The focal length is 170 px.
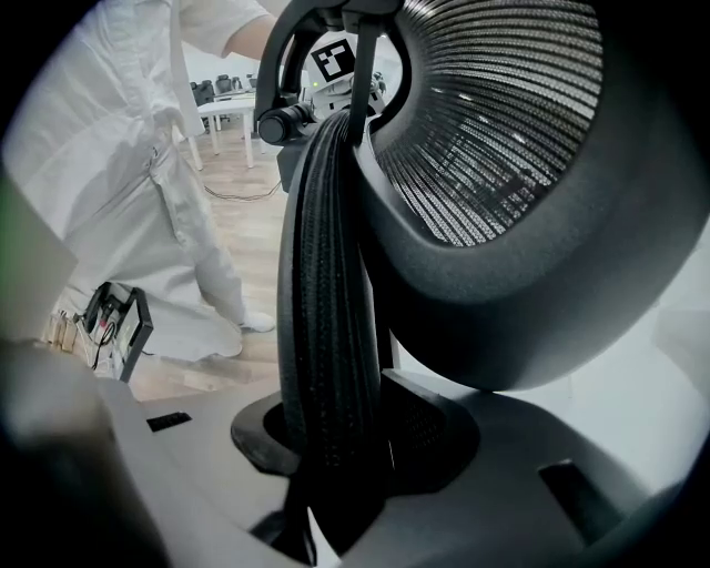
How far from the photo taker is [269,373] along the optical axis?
2.854 ft
